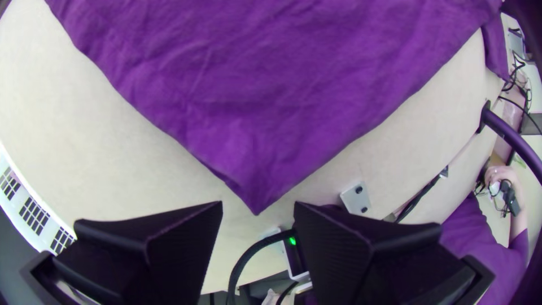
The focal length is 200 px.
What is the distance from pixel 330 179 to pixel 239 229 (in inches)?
3.75

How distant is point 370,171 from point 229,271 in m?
0.213

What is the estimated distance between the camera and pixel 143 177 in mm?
129

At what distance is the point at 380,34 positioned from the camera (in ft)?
0.297

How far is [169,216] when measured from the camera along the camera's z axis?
0.218 feet

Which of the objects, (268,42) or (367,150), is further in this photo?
(367,150)

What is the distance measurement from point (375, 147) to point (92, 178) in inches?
9.57

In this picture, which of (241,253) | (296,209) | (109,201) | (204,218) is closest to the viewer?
(204,218)

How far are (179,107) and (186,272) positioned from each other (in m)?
0.086

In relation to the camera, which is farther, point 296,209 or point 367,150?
point 367,150

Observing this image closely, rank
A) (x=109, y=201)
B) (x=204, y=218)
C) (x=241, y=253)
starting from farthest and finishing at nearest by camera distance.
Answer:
(x=241, y=253) → (x=109, y=201) → (x=204, y=218)

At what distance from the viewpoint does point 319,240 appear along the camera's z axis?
0.076 metres

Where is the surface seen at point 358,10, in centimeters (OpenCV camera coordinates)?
(6.1, -8.8, 8.1)

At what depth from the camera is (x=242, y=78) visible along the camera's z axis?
10.0cm

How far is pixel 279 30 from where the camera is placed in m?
0.087

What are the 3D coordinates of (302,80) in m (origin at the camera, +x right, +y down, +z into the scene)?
(0.026, -0.043, 0.104)

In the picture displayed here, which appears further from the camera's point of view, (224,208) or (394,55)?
(224,208)

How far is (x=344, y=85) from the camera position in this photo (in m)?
0.109

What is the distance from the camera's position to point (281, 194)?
14.3 centimetres

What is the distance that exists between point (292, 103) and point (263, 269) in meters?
0.222

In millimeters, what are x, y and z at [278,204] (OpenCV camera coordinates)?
(18, 41, 161)

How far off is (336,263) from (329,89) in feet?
0.314

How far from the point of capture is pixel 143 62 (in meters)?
0.086
